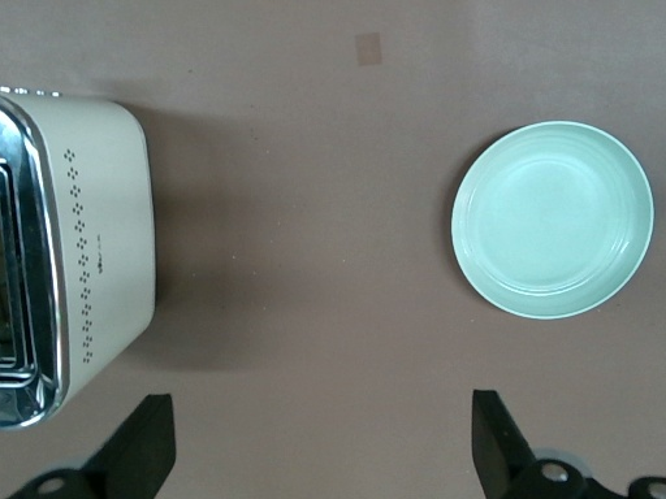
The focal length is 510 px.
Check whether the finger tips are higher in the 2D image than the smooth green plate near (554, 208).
No.
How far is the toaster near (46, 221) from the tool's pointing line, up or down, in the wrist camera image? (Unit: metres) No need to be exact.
0.04 m up relative to the gripper axis.
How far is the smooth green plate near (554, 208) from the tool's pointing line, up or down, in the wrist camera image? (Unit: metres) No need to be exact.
0.04 m up relative to the gripper axis.
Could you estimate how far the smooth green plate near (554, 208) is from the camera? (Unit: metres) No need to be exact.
Close to 0.51 m.
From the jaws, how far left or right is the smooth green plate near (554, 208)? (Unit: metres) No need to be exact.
Just about 0.21 m right.
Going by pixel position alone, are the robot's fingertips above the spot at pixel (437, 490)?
Yes.
